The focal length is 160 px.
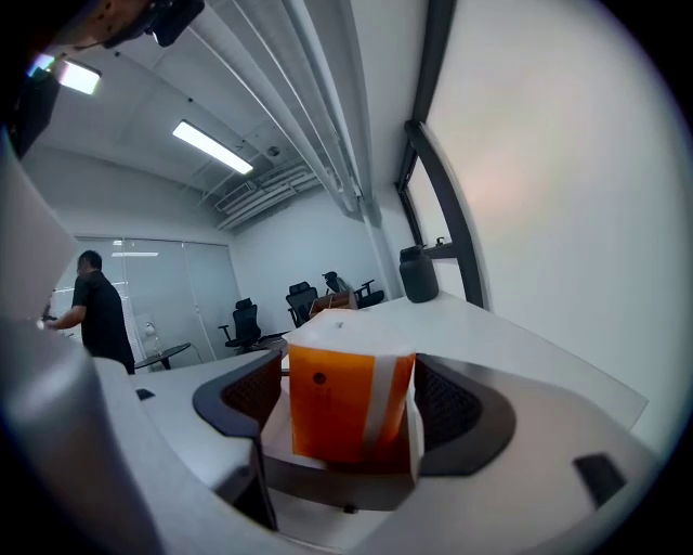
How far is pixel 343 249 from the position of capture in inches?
121.53

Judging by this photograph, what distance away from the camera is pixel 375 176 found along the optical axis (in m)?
1.49

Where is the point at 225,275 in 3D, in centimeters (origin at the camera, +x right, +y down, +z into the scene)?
(-261.8, 1.6, 307.1)

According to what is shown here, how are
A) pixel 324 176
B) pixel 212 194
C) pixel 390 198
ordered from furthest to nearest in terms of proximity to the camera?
pixel 212 194 > pixel 390 198 > pixel 324 176

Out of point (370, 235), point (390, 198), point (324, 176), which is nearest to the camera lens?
point (324, 176)

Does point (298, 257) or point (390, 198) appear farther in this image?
point (298, 257)

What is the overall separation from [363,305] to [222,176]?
359.5cm

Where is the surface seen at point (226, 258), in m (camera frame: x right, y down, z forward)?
(-2.714, -0.376, 3.212)

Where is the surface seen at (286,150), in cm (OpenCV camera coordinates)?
(-105.4, -218.4, 235.4)

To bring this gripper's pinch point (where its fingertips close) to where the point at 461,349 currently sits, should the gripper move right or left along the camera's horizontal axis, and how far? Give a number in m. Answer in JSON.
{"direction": "right", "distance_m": 0.227}

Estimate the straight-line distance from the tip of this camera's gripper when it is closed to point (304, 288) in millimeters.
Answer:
2645

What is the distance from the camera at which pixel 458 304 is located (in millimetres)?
467

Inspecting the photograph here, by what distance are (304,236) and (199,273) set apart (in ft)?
7.15

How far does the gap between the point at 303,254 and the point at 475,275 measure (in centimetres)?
291.5

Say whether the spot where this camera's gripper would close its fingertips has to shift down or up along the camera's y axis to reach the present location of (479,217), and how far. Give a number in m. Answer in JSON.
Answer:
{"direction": "up", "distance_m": 0.362}

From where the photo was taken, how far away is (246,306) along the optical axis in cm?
288.6

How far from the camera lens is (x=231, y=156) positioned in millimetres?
1580

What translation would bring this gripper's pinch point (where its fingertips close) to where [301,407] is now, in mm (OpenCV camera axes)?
(-22, 33, -19)

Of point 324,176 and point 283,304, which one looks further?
point 283,304

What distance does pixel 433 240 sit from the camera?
146.9 centimetres

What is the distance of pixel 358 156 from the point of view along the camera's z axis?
4.703 feet

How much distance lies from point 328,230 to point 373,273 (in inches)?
47.25

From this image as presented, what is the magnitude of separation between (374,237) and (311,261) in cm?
135.8

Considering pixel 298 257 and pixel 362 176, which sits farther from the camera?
pixel 298 257

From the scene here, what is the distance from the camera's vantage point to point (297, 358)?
9.1 cm

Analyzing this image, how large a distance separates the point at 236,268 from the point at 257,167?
7.354 feet

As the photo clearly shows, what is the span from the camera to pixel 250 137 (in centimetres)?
175.0
